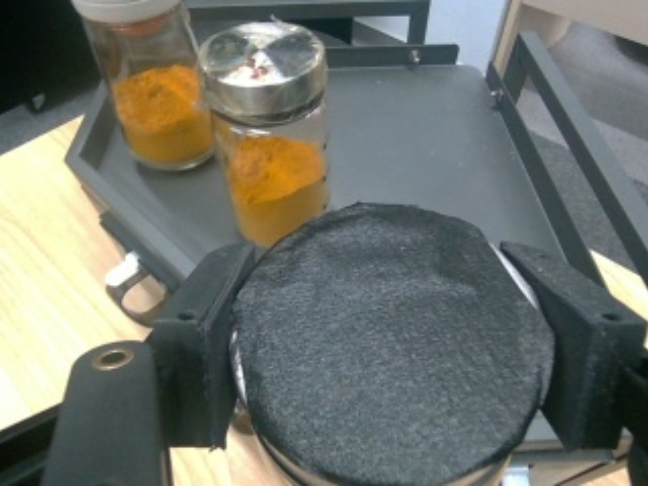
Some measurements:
The camera depth at pixel (363, 345) is seven centimetres.
With pixel (452, 385) set to zero depth, pixel (130, 100) sits at eighteen centimetres.
Pixel (104, 258) and pixel (462, 177) sit about thirty-six centimetres from each other.
